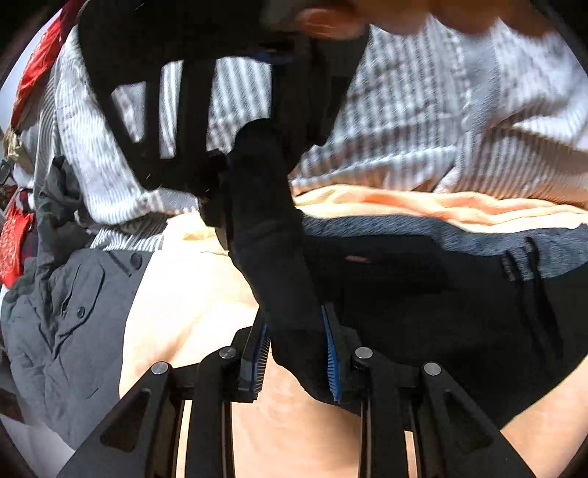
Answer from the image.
Guess how far the surface at (179, 249) is from the lens.
1: 10.8 inches
2: 32.9 inches
3: 18.8 inches
4: 57.3 inches
Answer:
1
The surface at (308, 298) is how far from the camera?
1: 4.0 inches
2: 0.5 inches
3: 1.9 inches
4: 0.9 inches
Answer:
1
What's the distance from my viewpoint to the surface at (316, 174)?
1: 13.6 inches
2: 9.6 inches
3: 27.5 inches
4: 19.4 inches
Answer:
2
How far is the surface at (244, 86) from where the picture was taken?
1: 12.3 inches
2: 7.2 inches
3: 4.2 inches
4: 20.8 inches
Answer:
2
Range to the surface at (218, 94)?
1: 7.4 inches
2: 4.2 inches
3: 13.1 inches
4: 2.4 inches
Answer:
1
Is the distance from the camera to the surface at (265, 420) greater than the distance to the surface at (227, 111)?
1: Yes
2: No
Answer:
2
